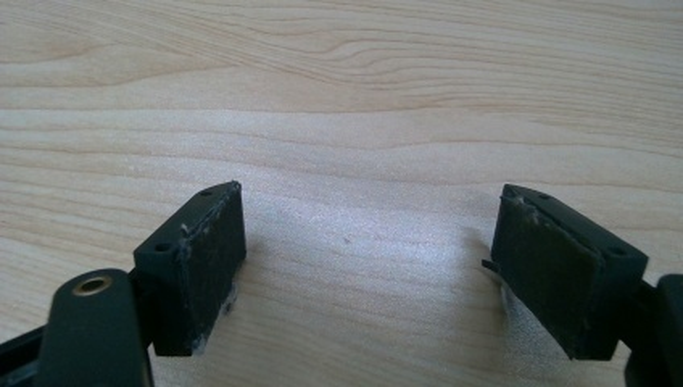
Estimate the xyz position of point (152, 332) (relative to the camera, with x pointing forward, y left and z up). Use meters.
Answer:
(0.062, 0.034, -0.025)

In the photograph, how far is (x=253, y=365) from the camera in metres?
0.090

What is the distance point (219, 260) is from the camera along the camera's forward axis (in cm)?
7.6

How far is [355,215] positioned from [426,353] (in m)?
0.043

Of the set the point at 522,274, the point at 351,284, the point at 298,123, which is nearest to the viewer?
the point at 522,274

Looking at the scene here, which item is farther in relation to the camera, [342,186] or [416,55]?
[416,55]

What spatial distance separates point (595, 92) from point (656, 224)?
5.4 centimetres

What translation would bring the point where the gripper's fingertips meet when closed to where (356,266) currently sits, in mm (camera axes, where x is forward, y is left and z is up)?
(-11, 4, -15)

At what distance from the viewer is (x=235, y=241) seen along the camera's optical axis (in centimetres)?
8.5

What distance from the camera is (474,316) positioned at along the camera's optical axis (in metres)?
0.095

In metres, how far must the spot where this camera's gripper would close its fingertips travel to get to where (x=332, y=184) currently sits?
0.015

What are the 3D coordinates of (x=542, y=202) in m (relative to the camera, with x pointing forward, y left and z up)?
(0.077, -0.045, -0.002)

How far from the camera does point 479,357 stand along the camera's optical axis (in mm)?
91

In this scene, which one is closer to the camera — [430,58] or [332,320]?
[332,320]

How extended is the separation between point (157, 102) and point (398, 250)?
103mm

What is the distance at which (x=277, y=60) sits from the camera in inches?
5.50

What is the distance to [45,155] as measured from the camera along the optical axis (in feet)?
0.387

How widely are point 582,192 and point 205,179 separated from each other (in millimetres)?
123

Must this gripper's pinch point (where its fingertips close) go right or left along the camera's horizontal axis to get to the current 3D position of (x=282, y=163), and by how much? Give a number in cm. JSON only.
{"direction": "left", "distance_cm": 2.8}

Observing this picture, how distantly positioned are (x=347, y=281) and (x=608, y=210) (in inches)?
3.38

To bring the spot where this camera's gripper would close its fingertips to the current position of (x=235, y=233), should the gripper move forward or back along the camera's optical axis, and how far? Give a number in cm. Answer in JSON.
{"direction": "back", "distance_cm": 2.7}

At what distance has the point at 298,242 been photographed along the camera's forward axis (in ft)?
0.344

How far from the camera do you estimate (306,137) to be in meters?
0.122

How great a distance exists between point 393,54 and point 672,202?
108 mm

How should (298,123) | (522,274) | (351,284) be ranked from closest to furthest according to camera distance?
(522,274)
(351,284)
(298,123)

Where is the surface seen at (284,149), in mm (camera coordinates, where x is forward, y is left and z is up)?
(120, 19, 15)
